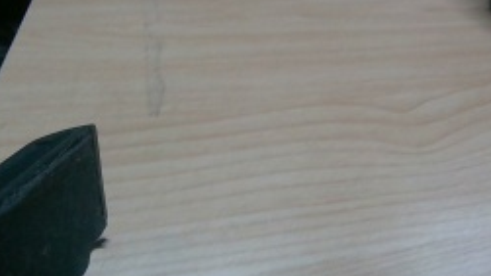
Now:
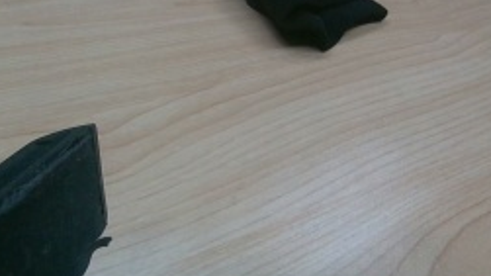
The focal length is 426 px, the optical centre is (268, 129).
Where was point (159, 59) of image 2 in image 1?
[428, 56]
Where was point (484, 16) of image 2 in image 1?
out of view
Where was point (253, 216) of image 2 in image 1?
out of view
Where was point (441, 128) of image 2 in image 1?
out of view
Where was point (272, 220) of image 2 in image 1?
out of view
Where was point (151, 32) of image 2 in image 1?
[412, 31]
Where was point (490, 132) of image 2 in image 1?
out of view
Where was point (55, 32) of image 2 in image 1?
[331, 24]
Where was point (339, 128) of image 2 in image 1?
out of view
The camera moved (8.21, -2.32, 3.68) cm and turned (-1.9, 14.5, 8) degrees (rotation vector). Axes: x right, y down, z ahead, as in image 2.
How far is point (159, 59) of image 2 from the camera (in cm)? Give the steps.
Same point in image 1: (428, 56)
Lens distortion: small
With the camera's turn undone = (428, 56) rotated by (1.9, -14.5, -8) degrees = (303, 33)
Disparity in x = 303 - 159 = 144 px
Pixels from centre = 303 - 268 = 35 px
Depth = (focal length * move right - pixels from centre * move ahead) / disparity = (426 * 8.21 - 35 * 3.68) / 144 = (3497.46 - 128.8) / 144 = 3368.66 / 144 = 23.4 cm
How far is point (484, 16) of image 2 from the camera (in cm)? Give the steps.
Same point in image 1: out of view, so can't triangulate
Depth by eye ≈ 31.7 cm
